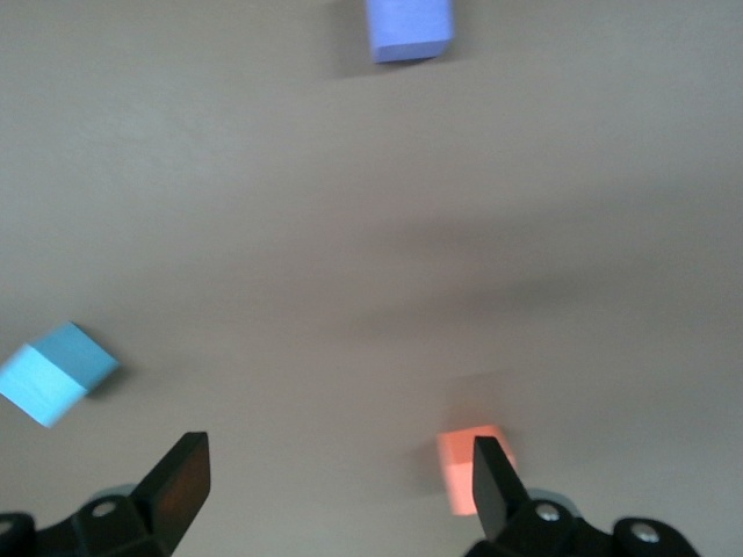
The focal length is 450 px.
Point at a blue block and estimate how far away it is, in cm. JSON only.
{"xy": [52, 371], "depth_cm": 40.8}
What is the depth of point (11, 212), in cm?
42.1
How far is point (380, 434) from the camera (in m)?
0.500
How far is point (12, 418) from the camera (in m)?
0.476
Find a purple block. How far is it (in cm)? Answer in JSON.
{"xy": [406, 28], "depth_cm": 34.5}
